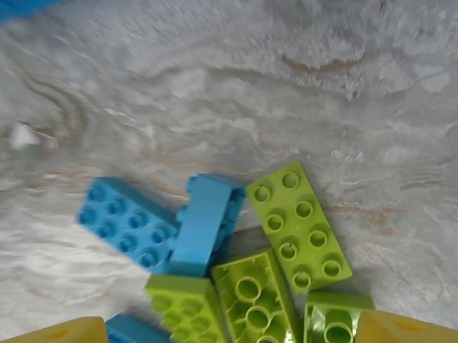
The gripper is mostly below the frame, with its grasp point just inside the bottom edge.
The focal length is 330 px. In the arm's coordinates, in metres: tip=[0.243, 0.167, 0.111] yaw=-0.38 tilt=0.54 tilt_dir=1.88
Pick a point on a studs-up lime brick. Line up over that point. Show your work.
Studs-up lime brick: at (296, 224)
Going straight down, the gripper lands at: (288, 266)
Error right in the picture ≈ 0.004 m
Error up in the picture ≈ 0.022 m
Picture right, in the arm's axes = (cos(yaw), sin(yaw)) = (cos(-0.38), sin(-0.38)) = (0.929, -0.371)
Picture up, in the arm's axes = (-sin(yaw), cos(yaw)) = (0.371, 0.929)
Move = error right × picture right + error up × picture up = 0.004 × (0.929, -0.371) + 0.022 × (0.371, 0.929) = (0.012, 0.019) m
Goal = tip + move = (0.243, 0.167) + (0.012, 0.019) = (0.255, 0.186) m
Distance to move = √(0.012² + 0.019²) = 0.022 m
Lined up already (within 0.02 m)? 0.022 ≥ 0.02, so no
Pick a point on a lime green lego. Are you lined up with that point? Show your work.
Lime green lego: at (186, 300)
Going straight down, the gripper lands at: (288, 266)
Error right in the picture ≈ -0.041 m
Error up in the picture ≈ -0.011 m
Picture right, in the arm's axes = (cos(yaw), sin(yaw)) = (cos(-0.38), sin(-0.38)) = (0.929, -0.371)
Picture up, in the arm's axes = (-sin(yaw), cos(yaw)) = (0.371, 0.929)
Move = error right × picture right + error up × picture up = -0.041 × (0.929, -0.371) + (-0.011) × (0.371, 0.929) = (-0.042, 0.005) m
Goal = tip + move = (0.243, 0.167) + (-0.042, 0.005) = (0.201, 0.172) m
Distance to move = √((-0.042)² + 0.005²) = 0.042 m
Lined up (within 0.02 m)? 0.042 ≥ 0.02, so no
